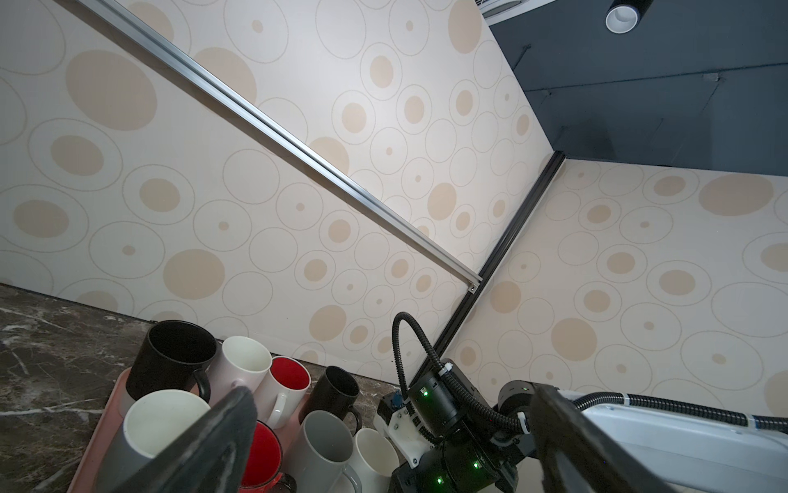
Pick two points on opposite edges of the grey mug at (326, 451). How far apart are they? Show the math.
True size ~ 8.8 cm
Opposite edges: (287, 451), (352, 451)
Size in the image = 352 - 287 = 65 px
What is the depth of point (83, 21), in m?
0.398
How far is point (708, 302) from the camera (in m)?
0.582
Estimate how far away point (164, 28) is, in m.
0.438
